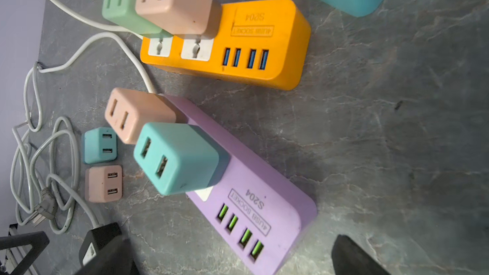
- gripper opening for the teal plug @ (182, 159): 6cm.
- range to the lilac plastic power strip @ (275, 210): 13cm.
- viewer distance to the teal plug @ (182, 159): 12cm.
